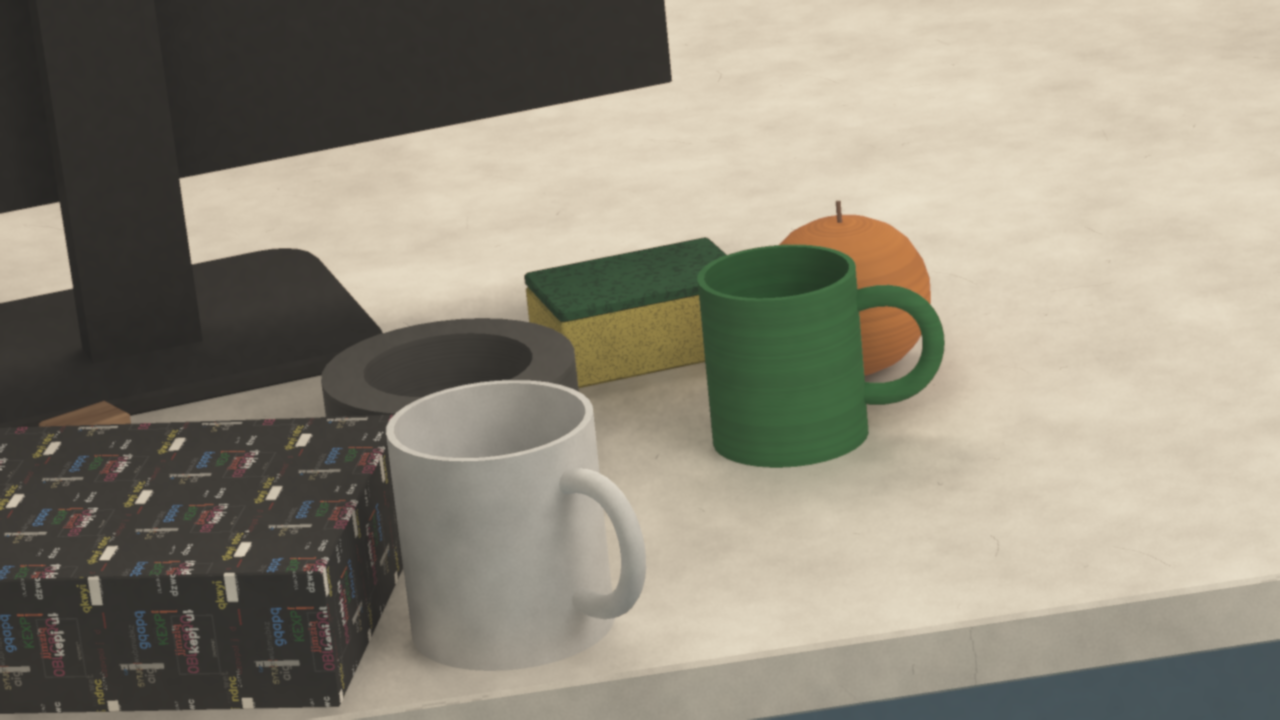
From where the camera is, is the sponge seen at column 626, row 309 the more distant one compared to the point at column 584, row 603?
Yes.
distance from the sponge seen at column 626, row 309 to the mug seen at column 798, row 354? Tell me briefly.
About 0.15 m apart.
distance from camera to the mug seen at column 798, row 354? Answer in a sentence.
It's roughly 1.70 m from the lens.
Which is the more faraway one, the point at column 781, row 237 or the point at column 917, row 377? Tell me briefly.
Farther: the point at column 781, row 237
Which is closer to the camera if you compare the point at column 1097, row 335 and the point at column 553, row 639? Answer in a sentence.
Pretty sure it's the point at column 553, row 639.
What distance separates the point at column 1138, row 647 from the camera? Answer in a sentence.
It's roughly 1.57 m from the lens.
